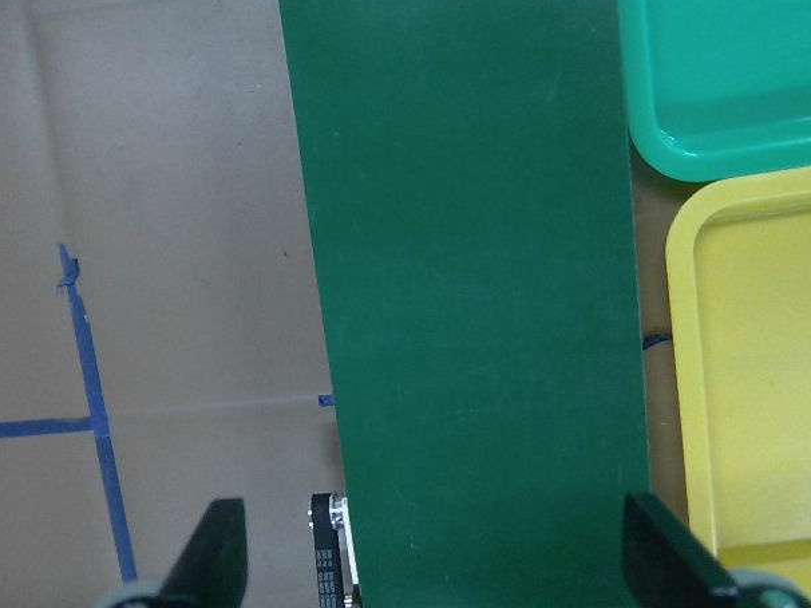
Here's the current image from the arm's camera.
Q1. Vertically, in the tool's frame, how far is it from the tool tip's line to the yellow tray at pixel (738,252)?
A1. 60 millimeters up

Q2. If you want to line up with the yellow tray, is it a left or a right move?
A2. right

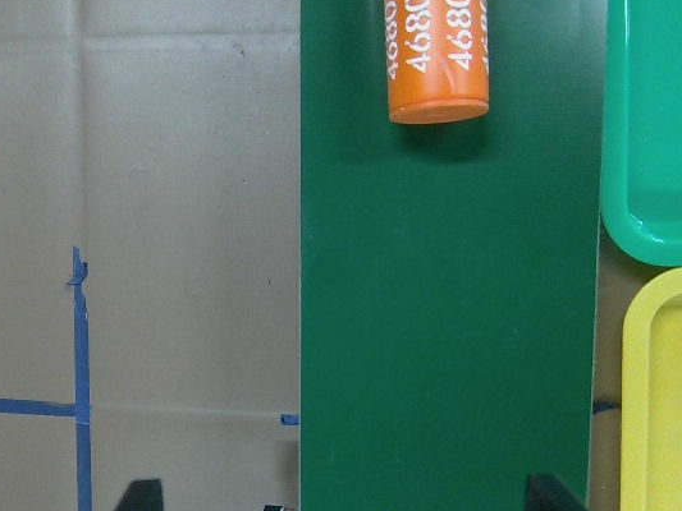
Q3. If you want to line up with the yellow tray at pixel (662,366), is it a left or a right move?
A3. right

